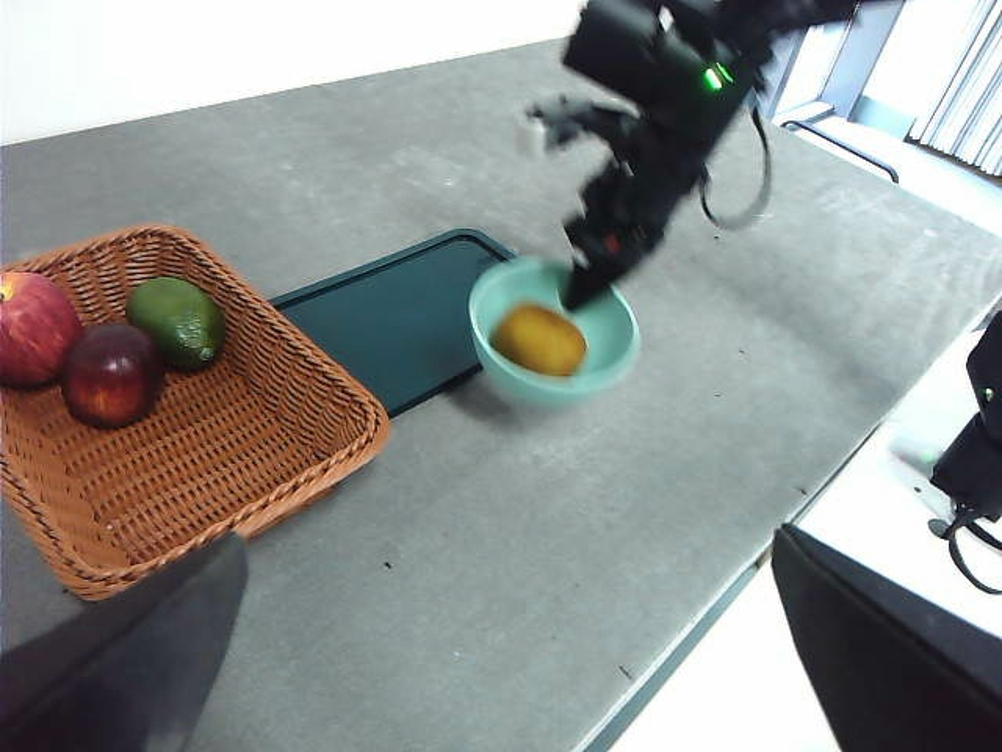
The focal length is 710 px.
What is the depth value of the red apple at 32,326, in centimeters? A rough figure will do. 46 centimeters.
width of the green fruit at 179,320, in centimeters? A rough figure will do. 5 centimeters.
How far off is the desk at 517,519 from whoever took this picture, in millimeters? 489 millimeters.
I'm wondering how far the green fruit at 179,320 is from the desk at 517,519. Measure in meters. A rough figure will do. 0.27 meters.
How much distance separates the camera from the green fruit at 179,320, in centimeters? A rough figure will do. 49 centimeters.
